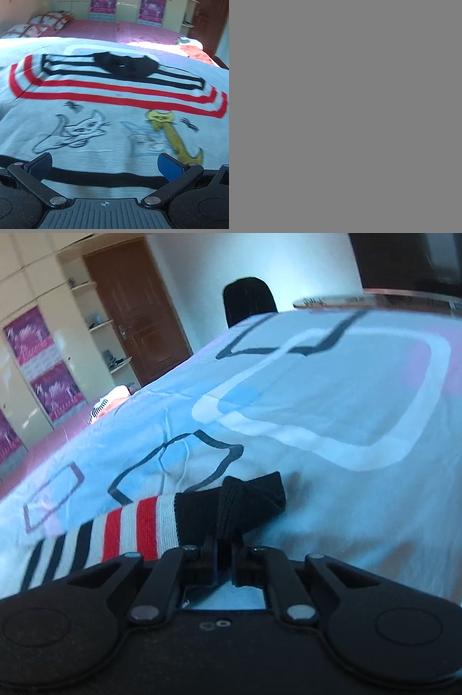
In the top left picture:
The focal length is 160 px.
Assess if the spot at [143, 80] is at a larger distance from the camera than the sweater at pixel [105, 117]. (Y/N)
Y.
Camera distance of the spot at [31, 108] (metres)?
0.225 metres.
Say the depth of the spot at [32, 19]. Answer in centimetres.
136.1 centimetres.
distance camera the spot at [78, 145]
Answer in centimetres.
19.4 centimetres.
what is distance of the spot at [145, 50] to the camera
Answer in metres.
0.448 metres.
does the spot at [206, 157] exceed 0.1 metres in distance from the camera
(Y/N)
Y.
